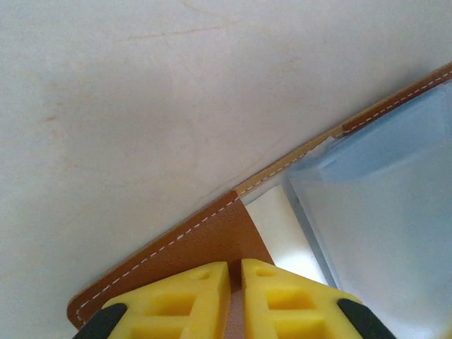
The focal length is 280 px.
Input: Distance and direction, both horizontal and vertical, from the gripper's aim to the wallet seen at (220, 233)? Give it in cm. Positive means right and down.
Output: [-0.3, -1.5]
